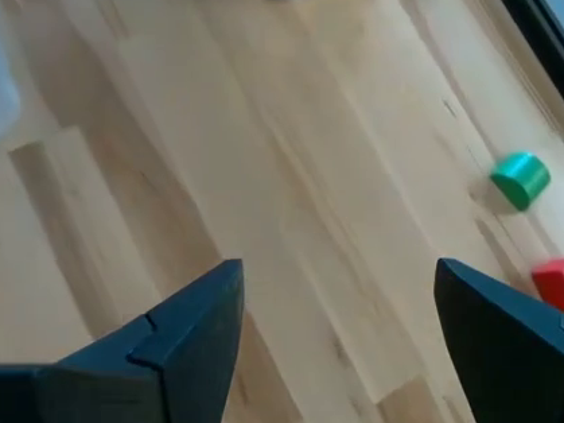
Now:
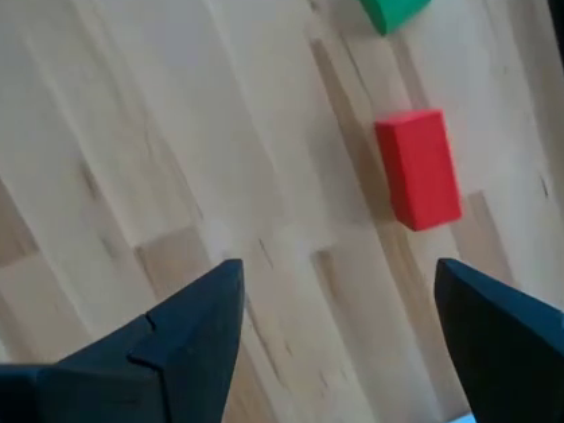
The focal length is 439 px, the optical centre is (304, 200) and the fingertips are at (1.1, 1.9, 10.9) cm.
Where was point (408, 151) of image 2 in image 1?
out of view
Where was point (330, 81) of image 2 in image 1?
[494, 246]
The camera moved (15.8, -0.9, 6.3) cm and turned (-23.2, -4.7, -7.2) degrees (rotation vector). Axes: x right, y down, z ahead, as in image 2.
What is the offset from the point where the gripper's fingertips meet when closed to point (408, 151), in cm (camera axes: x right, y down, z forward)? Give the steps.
In image 1: out of view, so can't triangulate
Depth ≈ 22.8 cm
Right of the camera = (x - centre x) · depth / focal length = (408 - 304) · 22.8 / 439 = 5.4 cm
Down from the camera = (y - centre y) · depth / focal length = (151 - 200) · 22.8 / 439 = -2.5 cm
Offset = (right, down, depth) - fingertips = (5.4, -2.5, 22.8) - (1.1, 1.9, 10.9) = (4.3, -4.4, 11.9) cm
Would closing now pinch that exact spot? no
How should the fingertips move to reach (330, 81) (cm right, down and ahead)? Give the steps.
In image 1: (494, 246)
Lens distortion: small
With the camera's turn undone = (494, 246) rotated by (23.2, 4.7, 7.2) degrees = (549, 91)
Parallax in x = 549 - 330 = 219 px
Pixels from centre = 549 - 304 = 245 px
Depth = (focal length · move right - pixels from centre · move ahead) / parallax = (439 · 15.8 - 245 · 6.3) / 219 = (6936.2 - 1543.5) / 219 = 5392.7 / 219 = 24.6 cm
Right of the camera = (x - centre x) · depth / focal length = (330 - 304) · 24.6 / 439 = 1.5 cm
Down from the camera = (y - centre y) · depth / focal length = (81 - 200) · 24.6 / 439 = -6.7 cm
Offset = (right, down, depth) - fingertips = (1.5, -6.7, 24.6) - (1.1, 1.9, 10.9) = (0.4, -8.6, 13.7) cm
Would closing now pinch that exact spot? no
